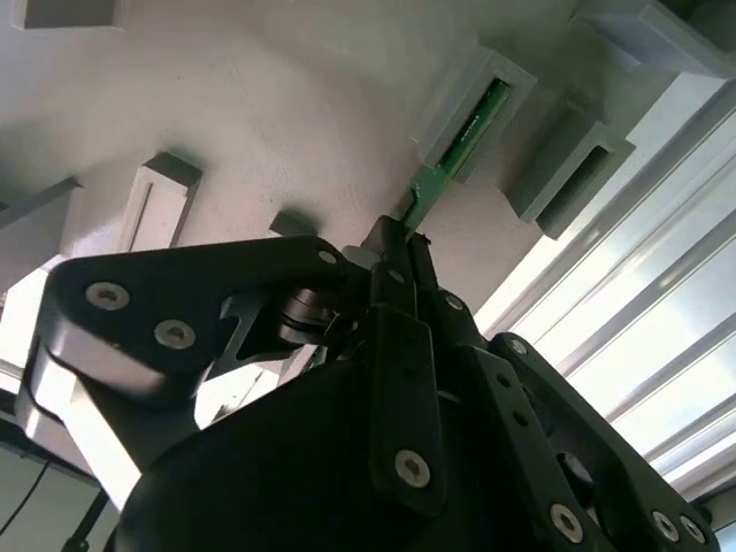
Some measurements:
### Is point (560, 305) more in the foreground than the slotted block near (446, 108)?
no

